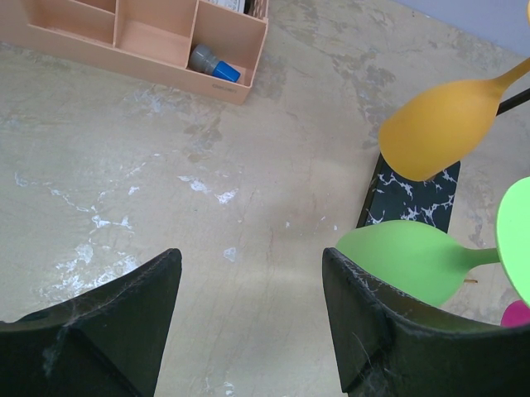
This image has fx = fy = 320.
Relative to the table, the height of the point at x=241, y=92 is 3.0 cm.
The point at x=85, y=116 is 0.0 cm above the table.
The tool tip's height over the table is 23.7 cm.
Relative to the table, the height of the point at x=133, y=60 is 3.3 cm.
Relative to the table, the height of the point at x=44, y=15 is 3.6 cm.
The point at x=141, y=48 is 2.4 cm above the table.
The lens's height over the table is 38.1 cm.
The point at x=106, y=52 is 3.3 cm above the table.
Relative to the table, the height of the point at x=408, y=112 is 16.3 cm.
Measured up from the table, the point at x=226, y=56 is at 1.9 cm.
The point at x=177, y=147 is 0.0 cm above the table.
